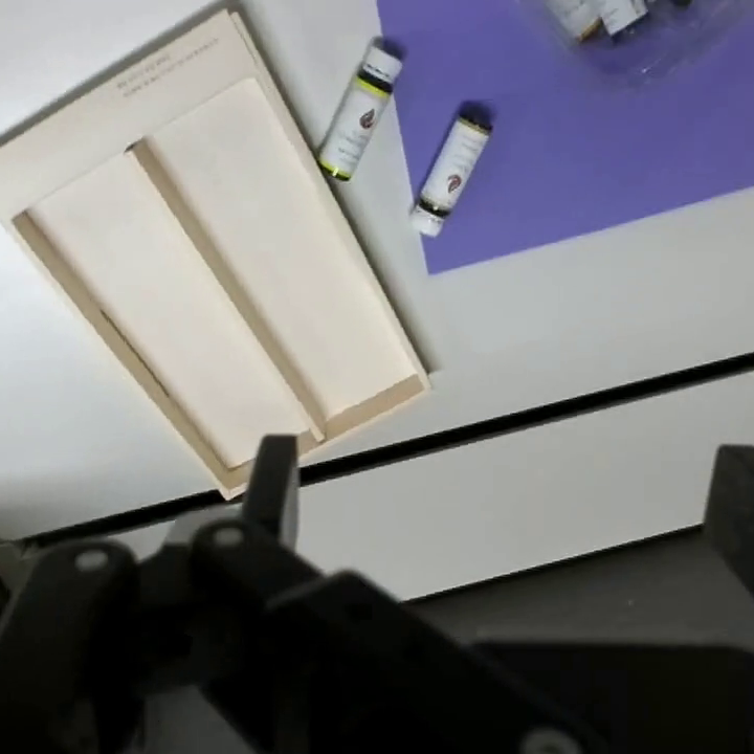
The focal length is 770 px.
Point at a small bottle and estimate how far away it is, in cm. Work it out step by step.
Position in the image: (366, 101)
Edges: (329, 174), (390, 52)
Size in the image = √((390 − 329)² + (174 − 52)²) = 136 px
True size ≈ 7.9 cm
Depth = focal length × true size / size in the image = 770 × 7.9 / 136 = 44.7 cm
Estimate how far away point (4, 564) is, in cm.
62.1
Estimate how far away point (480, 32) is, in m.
0.473
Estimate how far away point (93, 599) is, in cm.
9.9
